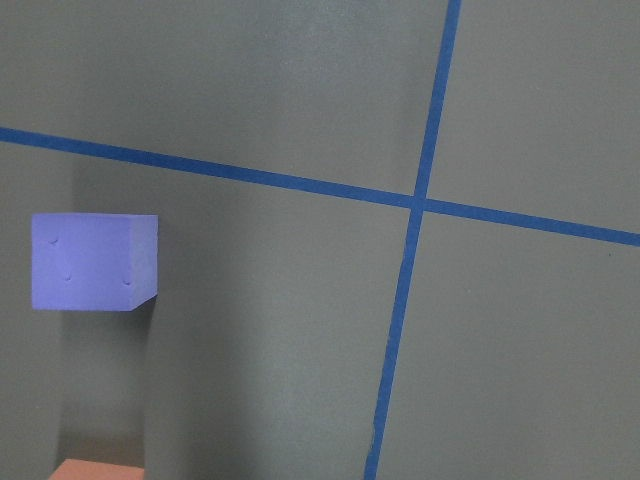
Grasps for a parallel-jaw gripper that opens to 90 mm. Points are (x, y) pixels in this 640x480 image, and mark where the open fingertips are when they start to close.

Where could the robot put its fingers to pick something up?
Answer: [[99, 320], [107, 195]]

